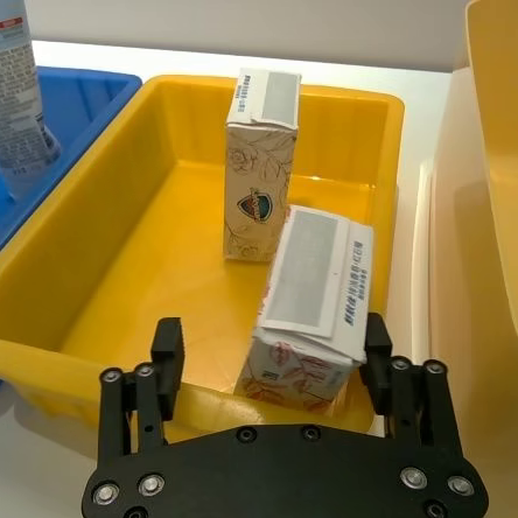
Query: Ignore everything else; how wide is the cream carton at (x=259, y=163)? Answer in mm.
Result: I'd put it at 31 mm.
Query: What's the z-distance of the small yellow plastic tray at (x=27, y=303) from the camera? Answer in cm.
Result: Approximately 22.2 cm.
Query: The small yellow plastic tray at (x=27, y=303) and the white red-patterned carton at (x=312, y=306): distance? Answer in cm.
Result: Best guess: 14.8 cm.
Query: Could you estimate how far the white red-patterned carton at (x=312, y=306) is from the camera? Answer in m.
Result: Roughly 0.147 m from the viewpoint.
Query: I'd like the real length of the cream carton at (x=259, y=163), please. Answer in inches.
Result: About 4.1 in.
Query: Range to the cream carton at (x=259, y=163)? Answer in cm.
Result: Maybe 21.7 cm.
